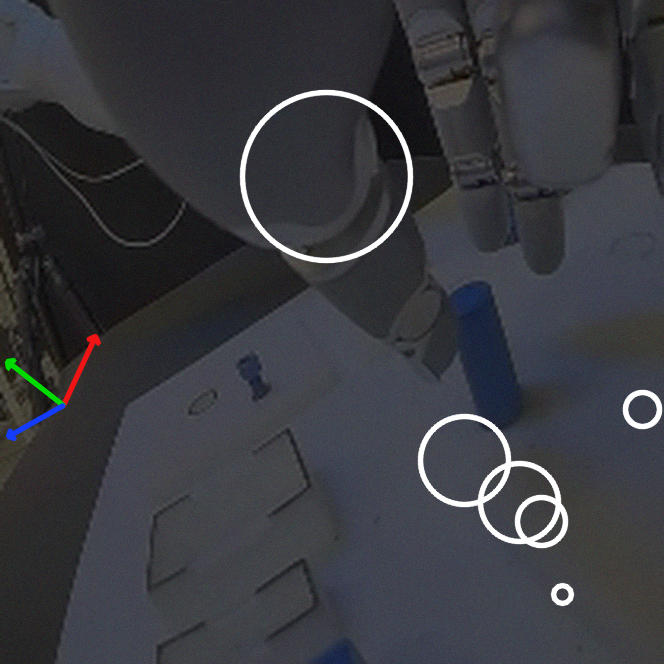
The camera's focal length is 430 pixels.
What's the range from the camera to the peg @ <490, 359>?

Around 0.133m

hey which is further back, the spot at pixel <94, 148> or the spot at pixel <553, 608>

The spot at pixel <94, 148>

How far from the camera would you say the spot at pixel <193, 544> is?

Around 0.158m

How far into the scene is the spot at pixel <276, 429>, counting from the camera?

Around 0.227m

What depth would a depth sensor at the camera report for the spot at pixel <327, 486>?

Around 0.182m

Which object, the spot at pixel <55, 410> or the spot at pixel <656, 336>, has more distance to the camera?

The spot at pixel <55, 410>

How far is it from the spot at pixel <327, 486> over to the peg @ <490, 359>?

Around 0.084m

